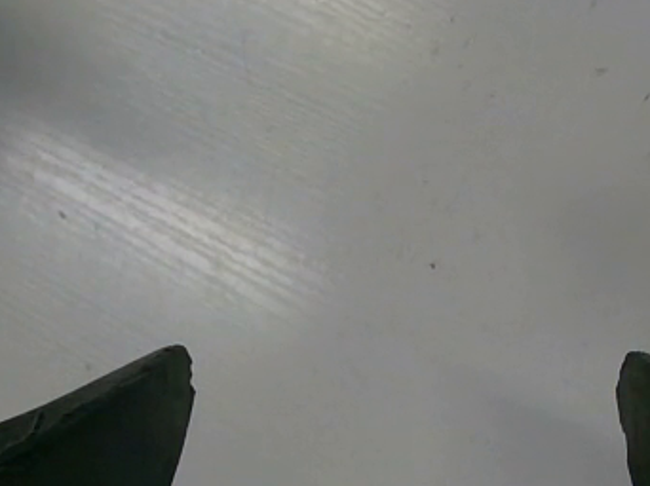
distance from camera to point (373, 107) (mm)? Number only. 301
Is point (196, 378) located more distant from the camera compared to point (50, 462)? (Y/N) Y
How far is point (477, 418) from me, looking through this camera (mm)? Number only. 302
